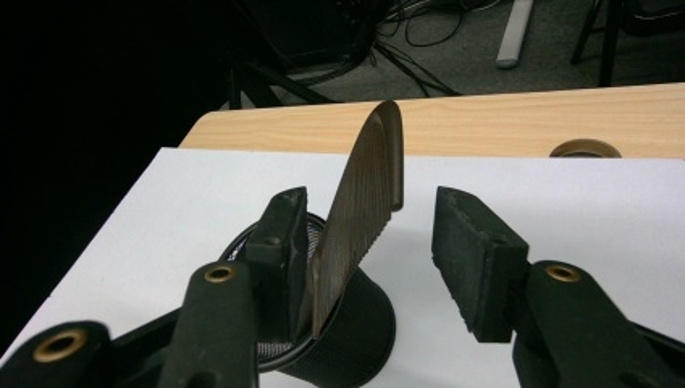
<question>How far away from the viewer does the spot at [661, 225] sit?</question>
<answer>~21.5 centimeters.</answer>
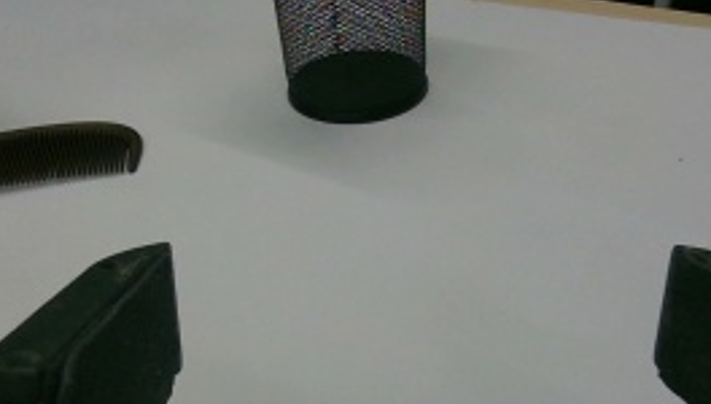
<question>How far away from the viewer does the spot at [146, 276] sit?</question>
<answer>~8.0 centimeters.</answer>
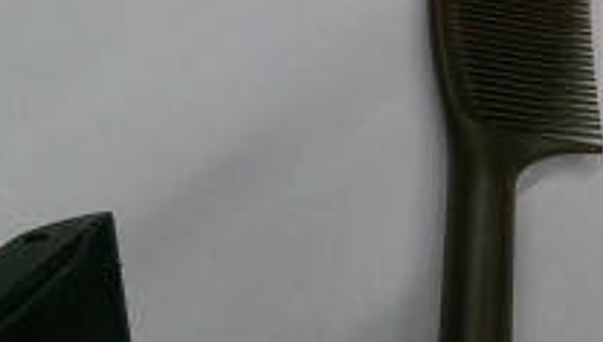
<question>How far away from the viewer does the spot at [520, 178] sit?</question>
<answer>~17.9 centimeters.</answer>
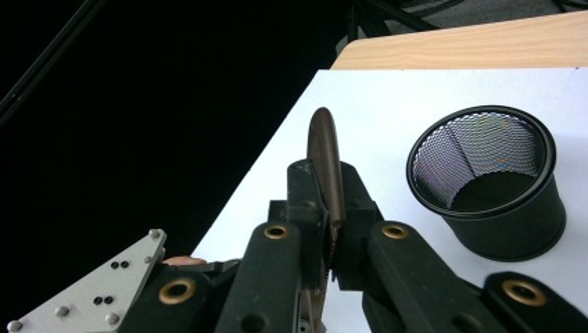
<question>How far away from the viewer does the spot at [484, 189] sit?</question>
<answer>~27.8 centimeters.</answer>
